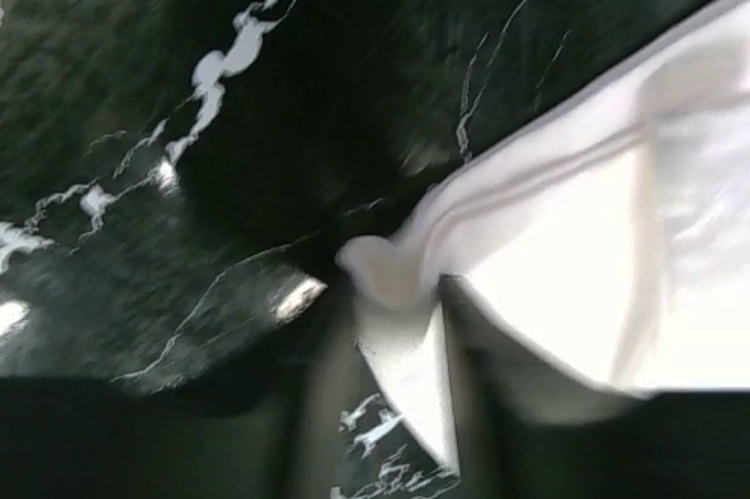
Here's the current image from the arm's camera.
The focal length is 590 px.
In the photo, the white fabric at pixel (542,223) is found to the right of the gripper.
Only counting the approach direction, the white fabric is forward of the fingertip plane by 0.016 metres.
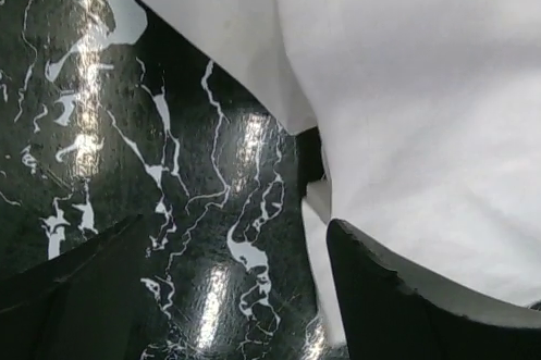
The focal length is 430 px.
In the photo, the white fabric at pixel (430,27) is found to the right of the gripper.
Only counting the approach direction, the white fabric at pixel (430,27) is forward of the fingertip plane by 0.084 metres.
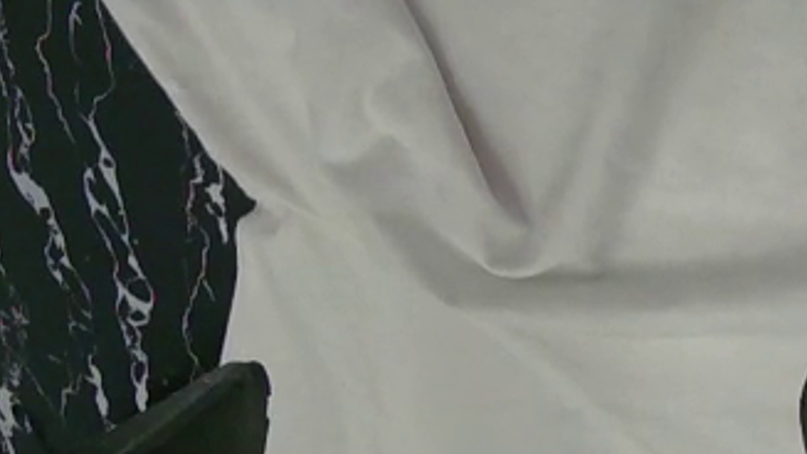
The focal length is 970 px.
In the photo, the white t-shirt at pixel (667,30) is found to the right of the gripper.
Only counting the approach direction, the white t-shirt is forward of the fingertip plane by 0.161 metres.
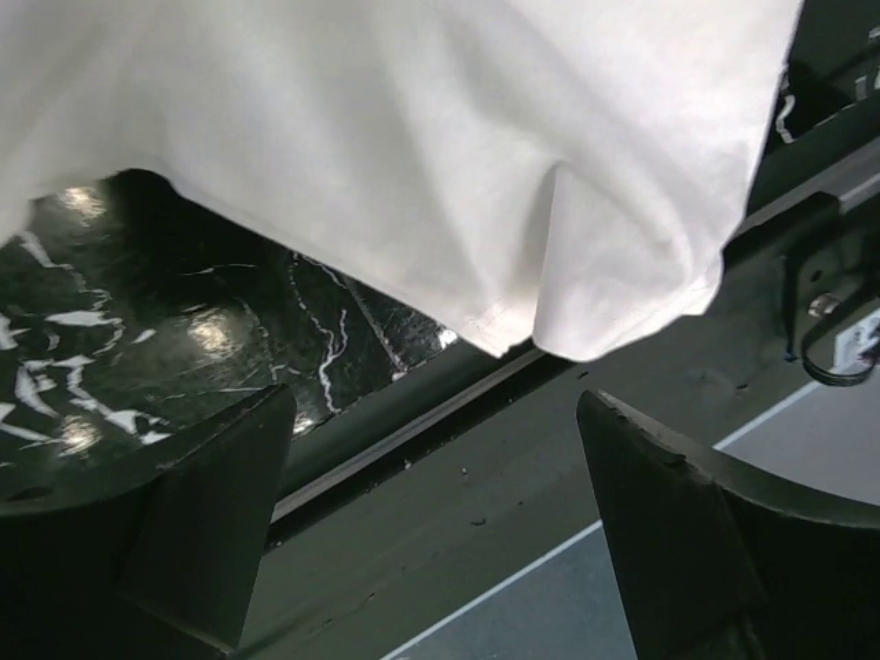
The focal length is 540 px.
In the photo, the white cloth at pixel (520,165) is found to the right of the gripper.
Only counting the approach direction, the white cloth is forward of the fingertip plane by 0.069 metres.
